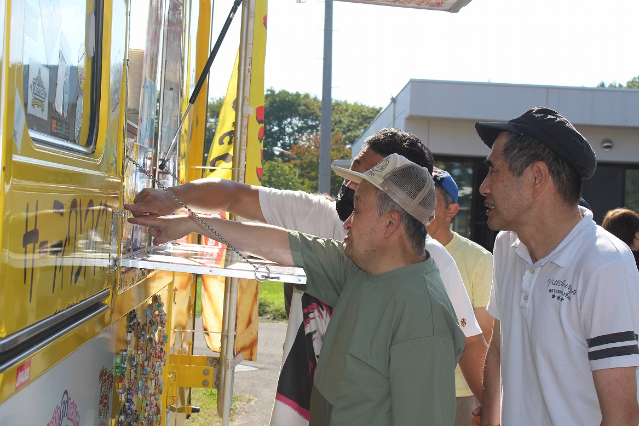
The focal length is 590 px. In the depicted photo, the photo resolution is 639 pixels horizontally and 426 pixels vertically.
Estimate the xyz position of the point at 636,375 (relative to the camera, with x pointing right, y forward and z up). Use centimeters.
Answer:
(92, 174, -47)

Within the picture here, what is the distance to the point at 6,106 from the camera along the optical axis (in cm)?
109

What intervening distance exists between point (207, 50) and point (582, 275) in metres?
2.65

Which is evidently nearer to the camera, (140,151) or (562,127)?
(562,127)

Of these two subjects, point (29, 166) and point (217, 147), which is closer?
point (29, 166)

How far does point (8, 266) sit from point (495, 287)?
72.7 inches

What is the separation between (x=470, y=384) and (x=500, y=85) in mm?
9174

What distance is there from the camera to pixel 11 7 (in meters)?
1.11

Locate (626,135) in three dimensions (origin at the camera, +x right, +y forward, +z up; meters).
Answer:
(5.67, 11.05, 1.43)

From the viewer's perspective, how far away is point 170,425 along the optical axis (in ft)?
10.6

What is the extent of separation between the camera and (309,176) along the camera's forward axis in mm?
28602

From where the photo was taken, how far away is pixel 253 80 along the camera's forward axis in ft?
12.9

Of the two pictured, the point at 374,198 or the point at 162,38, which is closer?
the point at 374,198

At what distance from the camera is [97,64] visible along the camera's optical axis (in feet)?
5.83

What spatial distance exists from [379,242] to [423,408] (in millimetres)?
559

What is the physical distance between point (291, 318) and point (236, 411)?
3199 millimetres

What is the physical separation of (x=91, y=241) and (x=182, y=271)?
0.27 meters

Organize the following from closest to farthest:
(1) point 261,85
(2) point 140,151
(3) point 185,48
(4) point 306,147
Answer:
(2) point 140,151 < (3) point 185,48 < (1) point 261,85 < (4) point 306,147

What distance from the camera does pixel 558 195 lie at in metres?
2.01

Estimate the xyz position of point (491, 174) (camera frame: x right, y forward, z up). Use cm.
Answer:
(62, 215, 14)

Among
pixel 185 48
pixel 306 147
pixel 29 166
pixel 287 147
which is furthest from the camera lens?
pixel 287 147

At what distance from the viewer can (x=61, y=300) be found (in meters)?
1.41

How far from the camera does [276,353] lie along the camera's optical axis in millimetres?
7222
